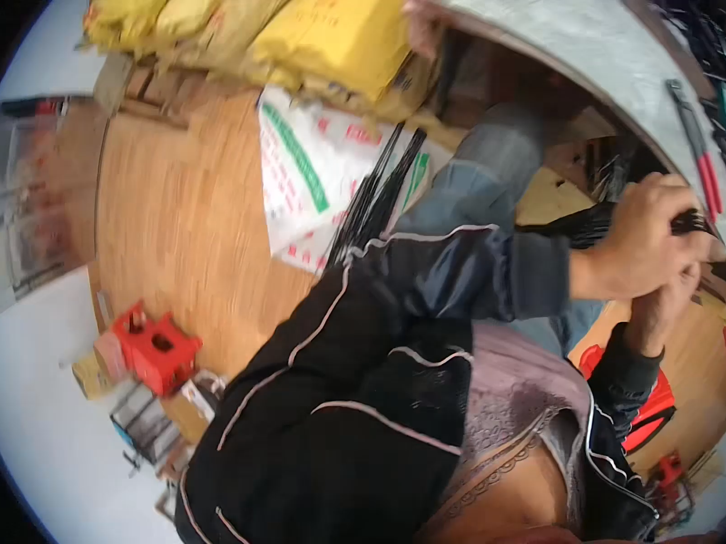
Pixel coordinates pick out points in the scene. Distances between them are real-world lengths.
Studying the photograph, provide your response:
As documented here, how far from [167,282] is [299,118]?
1332 mm

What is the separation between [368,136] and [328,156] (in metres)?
0.167

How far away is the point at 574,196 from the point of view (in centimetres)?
83.1

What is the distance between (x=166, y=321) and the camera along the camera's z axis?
5.068ft

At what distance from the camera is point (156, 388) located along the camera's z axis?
127.3 centimetres

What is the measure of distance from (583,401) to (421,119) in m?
0.966

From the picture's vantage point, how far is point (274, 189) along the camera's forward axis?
1.059 meters

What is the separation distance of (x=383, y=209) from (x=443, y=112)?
42.6 cm

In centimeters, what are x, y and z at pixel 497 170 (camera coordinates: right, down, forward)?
(18.9, -14.5, 34.6)

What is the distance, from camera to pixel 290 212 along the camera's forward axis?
107.7cm

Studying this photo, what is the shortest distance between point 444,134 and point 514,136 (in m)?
0.599

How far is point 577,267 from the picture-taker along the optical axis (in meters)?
0.154

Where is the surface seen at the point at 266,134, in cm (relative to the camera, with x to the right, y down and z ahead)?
(-40.3, -55.6, 99.6)

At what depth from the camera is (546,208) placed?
0.856 metres

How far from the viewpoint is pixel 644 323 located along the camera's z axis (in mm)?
157

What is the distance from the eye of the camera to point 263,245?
3.916 feet

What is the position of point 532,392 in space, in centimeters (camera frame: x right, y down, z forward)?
(13.2, 9.7, 17.6)
